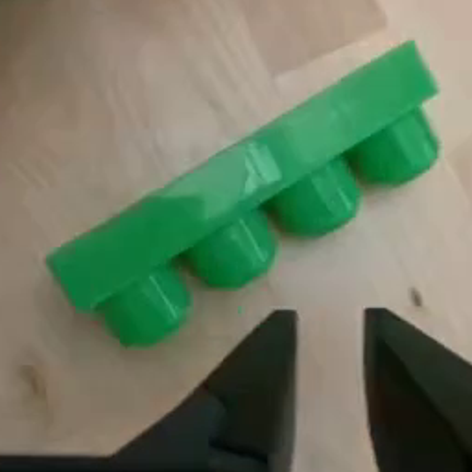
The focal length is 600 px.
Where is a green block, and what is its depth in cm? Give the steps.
Position in the image: (360, 133)
Endpoints: (83, 310), (422, 107)
Size in pixels = sqrt((422 - 83)^2 + (310 - 107)^2) = 395 px
Real size: about 11.7 cm
Depth = focal length * real size / size in pixels = 600 * 11.7 / 395 = 17.8 cm
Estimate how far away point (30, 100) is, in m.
0.20
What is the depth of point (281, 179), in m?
0.17
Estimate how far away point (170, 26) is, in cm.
20.5
